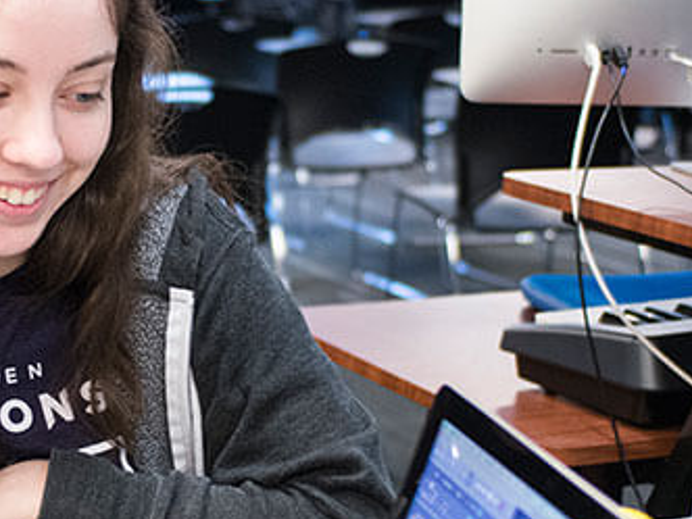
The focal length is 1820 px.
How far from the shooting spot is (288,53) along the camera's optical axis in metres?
5.56

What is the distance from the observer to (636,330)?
7.01 ft

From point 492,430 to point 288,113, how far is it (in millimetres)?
4662

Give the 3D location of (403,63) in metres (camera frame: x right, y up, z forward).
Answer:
(0.17, 0.60, 5.76)

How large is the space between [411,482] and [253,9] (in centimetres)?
792

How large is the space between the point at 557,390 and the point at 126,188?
785 millimetres

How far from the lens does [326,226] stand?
6963mm

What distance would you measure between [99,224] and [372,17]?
7.39 meters

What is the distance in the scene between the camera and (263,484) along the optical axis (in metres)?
1.55

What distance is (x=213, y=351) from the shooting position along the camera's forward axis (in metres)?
1.62

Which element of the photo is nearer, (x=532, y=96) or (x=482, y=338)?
(x=532, y=96)

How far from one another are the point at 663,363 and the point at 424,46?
146 inches

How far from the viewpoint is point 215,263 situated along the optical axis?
164 centimetres

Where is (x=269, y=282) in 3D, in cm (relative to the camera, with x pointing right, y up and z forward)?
(-7, -2, 166)

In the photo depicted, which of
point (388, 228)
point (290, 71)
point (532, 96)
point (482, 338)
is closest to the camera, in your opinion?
point (532, 96)

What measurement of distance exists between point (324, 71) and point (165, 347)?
162 inches

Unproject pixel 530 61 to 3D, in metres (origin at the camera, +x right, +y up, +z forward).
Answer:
(0.19, 0.21, 2.04)

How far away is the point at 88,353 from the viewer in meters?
1.59

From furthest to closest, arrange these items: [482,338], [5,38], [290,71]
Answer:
[290,71] > [482,338] > [5,38]

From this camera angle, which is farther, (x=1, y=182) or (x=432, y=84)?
(x=432, y=84)

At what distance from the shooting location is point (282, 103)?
18.6 feet

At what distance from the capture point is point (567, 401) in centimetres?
221
